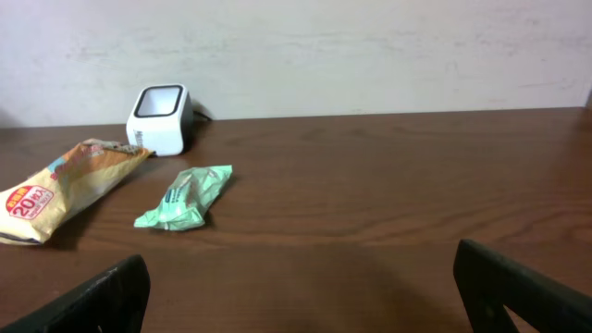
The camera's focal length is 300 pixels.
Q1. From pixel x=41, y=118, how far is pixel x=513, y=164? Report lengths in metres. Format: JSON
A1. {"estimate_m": 0.881}

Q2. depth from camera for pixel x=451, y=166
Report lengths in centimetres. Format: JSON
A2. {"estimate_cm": 43.0}

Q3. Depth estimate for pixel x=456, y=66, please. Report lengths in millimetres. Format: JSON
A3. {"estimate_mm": 548}

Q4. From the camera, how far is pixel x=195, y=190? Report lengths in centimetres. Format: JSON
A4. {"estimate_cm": 35.6}

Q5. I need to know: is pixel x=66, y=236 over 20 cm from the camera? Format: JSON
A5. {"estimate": true}

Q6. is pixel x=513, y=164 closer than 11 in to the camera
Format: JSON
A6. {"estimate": false}

